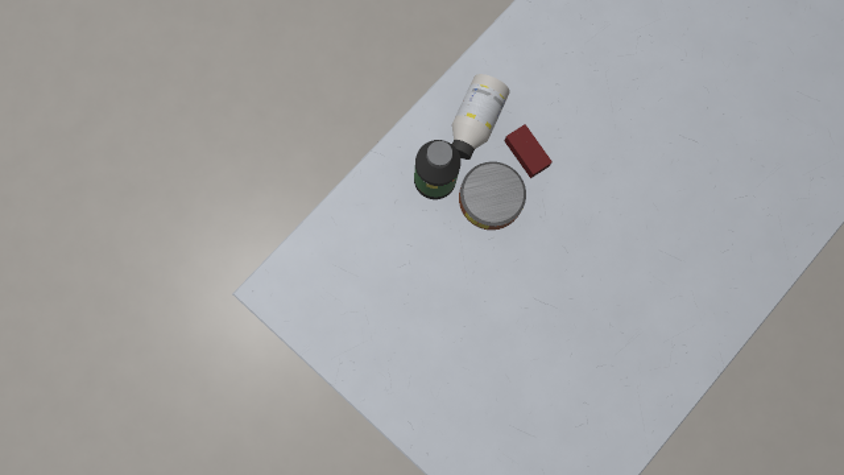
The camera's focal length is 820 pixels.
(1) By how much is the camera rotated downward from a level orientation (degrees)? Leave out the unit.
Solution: 79
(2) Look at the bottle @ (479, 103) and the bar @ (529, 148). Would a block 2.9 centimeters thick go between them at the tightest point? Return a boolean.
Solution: False
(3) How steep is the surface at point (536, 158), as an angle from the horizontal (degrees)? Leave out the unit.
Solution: 0
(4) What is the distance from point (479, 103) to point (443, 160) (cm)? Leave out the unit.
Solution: 12.6
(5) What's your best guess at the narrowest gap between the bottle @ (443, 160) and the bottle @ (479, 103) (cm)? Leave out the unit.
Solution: 0.9
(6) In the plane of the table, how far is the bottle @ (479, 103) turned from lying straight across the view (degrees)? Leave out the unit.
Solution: 66
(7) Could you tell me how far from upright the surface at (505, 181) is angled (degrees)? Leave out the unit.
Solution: 90
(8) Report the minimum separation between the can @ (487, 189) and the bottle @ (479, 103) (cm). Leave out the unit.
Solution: 1.3
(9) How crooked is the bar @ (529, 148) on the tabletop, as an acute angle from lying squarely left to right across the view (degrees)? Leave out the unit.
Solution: 56
